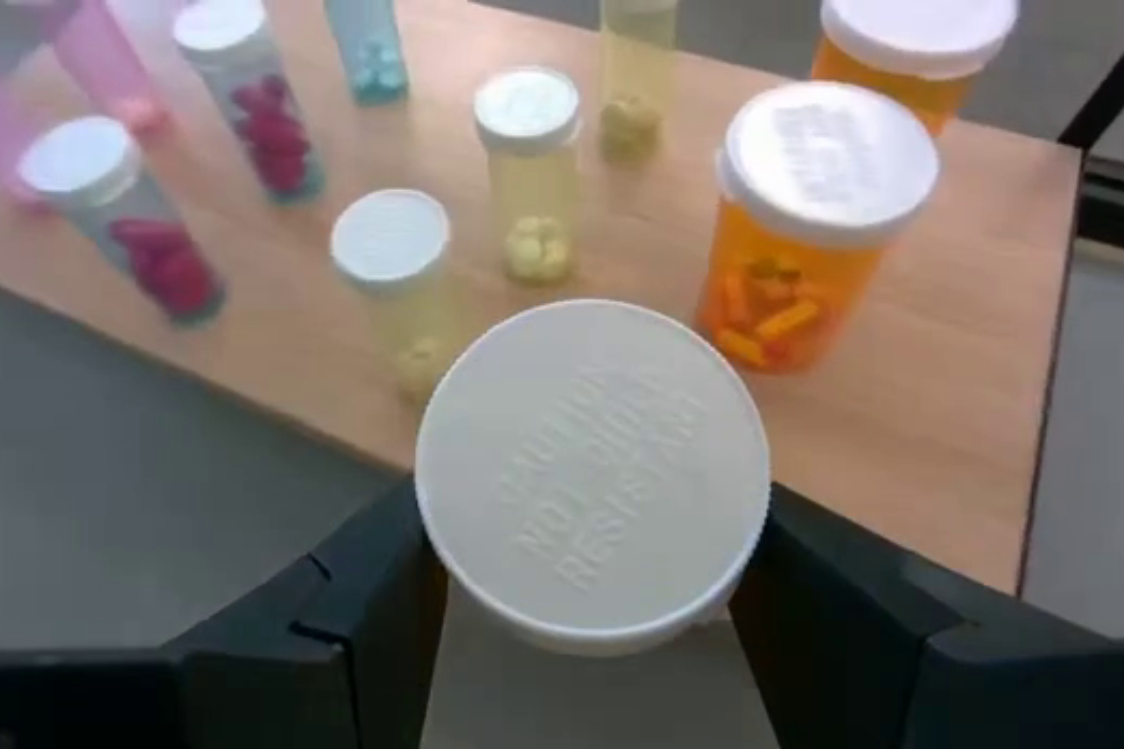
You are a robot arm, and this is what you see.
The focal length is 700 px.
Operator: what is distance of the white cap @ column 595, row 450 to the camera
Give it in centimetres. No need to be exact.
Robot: I'd estimate 9 centimetres.
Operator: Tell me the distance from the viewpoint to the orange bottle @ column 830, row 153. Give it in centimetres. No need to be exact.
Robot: About 15 centimetres from the camera.
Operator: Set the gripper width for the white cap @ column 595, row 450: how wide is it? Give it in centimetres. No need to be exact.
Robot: It's about 4 centimetres across.
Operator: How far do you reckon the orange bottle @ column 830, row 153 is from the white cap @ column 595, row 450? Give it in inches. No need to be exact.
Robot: Straight line: 4 inches.
